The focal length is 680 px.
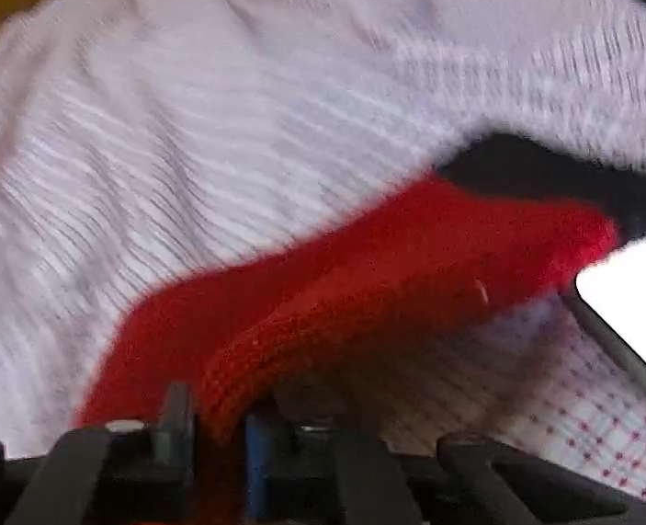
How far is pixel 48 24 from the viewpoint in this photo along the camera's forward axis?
104.4 cm

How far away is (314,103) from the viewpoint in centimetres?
31.2

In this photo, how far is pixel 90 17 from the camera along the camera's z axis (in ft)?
2.62

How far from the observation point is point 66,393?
0.839 ft

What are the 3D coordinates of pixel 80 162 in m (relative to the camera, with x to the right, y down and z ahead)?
(-0.160, -0.067, 0.431)

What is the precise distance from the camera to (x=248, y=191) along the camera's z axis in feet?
0.95

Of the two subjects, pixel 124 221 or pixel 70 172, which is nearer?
pixel 124 221

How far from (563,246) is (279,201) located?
0.13 metres

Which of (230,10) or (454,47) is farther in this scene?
(230,10)

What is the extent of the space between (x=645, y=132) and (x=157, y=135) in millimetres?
273

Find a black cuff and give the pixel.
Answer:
(550,179)

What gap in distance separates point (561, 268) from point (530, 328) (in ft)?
0.07

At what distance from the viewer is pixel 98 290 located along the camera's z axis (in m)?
0.31

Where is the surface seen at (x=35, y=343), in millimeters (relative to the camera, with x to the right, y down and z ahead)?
(-131, 38, 293)

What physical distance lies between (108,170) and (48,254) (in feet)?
0.25

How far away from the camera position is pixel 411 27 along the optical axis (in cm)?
34.3

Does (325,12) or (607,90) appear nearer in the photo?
(607,90)

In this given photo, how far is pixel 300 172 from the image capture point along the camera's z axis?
0.922 feet
